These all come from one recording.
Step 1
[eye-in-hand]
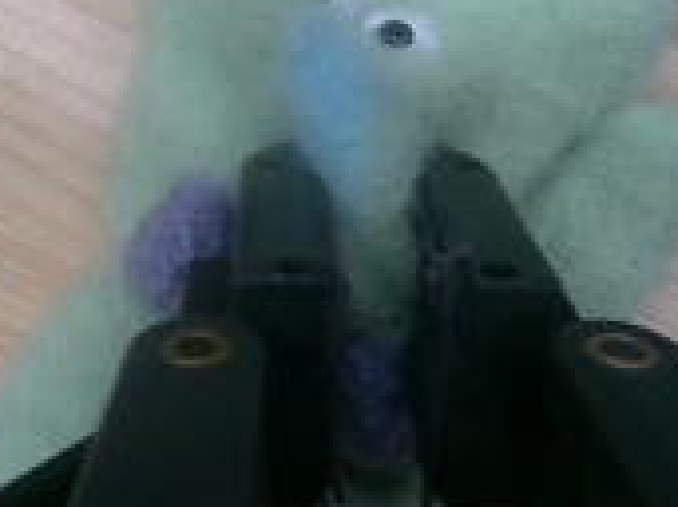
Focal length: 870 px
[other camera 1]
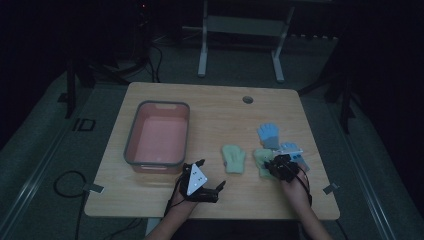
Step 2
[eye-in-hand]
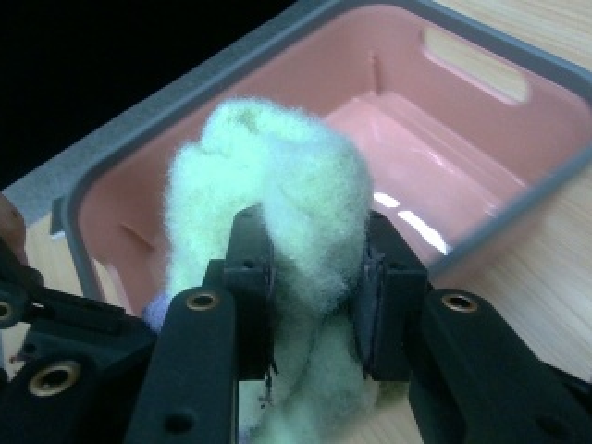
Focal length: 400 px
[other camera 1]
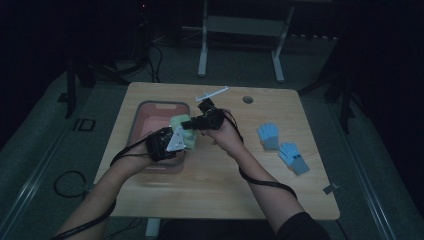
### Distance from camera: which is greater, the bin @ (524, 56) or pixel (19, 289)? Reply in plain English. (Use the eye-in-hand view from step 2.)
When the bin @ (524, 56) and pixel (19, 289) are compared by camera distance, the farther is the bin @ (524, 56).

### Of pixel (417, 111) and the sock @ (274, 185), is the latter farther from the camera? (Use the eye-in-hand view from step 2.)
Nope

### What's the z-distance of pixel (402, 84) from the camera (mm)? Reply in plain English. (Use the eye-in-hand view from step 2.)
The camera sees pixel (402, 84) at a depth of 322 mm.

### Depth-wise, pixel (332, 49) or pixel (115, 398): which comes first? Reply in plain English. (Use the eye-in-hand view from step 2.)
Pixel (332, 49) and pixel (115, 398) differ in depth, and the closer of them is pixel (115, 398).

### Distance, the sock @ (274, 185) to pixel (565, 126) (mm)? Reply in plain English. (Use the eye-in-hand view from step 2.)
In the real scene, the sock @ (274, 185) and pixel (565, 126) are separated by 200 mm, point to point.

